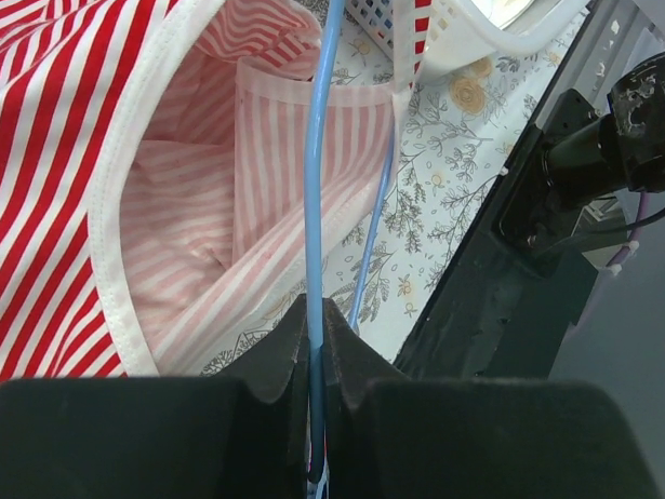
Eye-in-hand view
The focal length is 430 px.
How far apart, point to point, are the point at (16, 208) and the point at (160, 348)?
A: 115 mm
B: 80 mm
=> B
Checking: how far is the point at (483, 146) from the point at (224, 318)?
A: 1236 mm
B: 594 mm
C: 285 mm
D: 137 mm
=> C
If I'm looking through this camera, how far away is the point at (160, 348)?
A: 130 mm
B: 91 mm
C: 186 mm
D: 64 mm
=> C
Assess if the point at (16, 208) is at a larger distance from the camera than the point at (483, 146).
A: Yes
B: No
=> B
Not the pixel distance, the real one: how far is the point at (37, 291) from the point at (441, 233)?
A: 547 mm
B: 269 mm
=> B
